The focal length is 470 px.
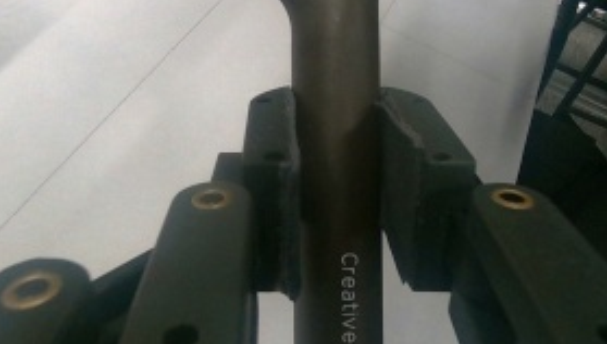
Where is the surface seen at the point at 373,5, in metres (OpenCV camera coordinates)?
(0.014, -0.033, 0.095)

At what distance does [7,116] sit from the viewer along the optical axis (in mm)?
223

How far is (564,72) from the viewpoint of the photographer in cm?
128.8

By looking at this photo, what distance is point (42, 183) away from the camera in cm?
20.9

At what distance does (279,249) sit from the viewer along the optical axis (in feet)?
0.26

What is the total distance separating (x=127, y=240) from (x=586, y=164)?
0.29 meters

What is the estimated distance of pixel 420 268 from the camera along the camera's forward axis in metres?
0.09

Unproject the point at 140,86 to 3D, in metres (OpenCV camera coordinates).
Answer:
(-0.085, -0.045, 0.246)

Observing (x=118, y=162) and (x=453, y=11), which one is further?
(x=453, y=11)

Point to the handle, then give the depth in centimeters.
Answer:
[338, 183], 9.0 centimeters

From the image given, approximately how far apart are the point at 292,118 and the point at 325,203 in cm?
1.7

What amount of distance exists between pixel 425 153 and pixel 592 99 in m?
1.45

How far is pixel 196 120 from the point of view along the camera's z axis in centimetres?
24.1

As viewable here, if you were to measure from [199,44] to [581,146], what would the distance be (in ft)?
0.86

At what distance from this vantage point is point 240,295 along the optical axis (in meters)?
0.06

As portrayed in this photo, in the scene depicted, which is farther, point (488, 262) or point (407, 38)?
point (407, 38)

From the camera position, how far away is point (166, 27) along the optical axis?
0.887 feet

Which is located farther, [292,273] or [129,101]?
[129,101]
